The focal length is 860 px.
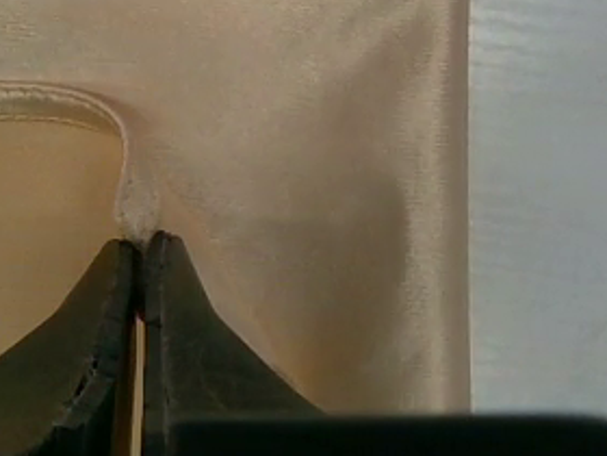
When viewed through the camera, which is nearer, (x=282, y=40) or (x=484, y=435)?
(x=484, y=435)

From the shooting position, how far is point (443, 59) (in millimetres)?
174

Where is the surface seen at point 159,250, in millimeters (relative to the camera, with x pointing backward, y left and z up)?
(-137, 23, -4)

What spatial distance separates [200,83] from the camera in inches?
6.53

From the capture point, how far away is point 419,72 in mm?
173

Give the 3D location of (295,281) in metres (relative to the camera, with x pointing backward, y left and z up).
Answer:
(-0.178, 0.002, -0.011)

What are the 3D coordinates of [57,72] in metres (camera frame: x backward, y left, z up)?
(-0.159, 0.047, 0.030)

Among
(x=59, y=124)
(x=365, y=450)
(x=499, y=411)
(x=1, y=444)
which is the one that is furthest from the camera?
(x=499, y=411)

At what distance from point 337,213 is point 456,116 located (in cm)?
3.1

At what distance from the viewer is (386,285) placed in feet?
0.598

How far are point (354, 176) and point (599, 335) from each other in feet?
0.213

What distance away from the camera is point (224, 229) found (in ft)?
0.566

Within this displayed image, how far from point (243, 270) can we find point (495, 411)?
0.068 metres

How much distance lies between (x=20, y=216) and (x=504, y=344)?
10.5 cm

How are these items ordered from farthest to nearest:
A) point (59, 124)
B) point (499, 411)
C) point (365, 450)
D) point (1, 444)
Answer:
1. point (499, 411)
2. point (59, 124)
3. point (1, 444)
4. point (365, 450)

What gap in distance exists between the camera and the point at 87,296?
112mm

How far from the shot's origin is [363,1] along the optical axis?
0.550ft

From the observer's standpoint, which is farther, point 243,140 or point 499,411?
point 499,411

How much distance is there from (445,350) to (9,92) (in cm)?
10.4

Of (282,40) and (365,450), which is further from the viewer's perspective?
(282,40)

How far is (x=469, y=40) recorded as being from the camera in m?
0.175

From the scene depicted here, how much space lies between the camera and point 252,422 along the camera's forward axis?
35 mm
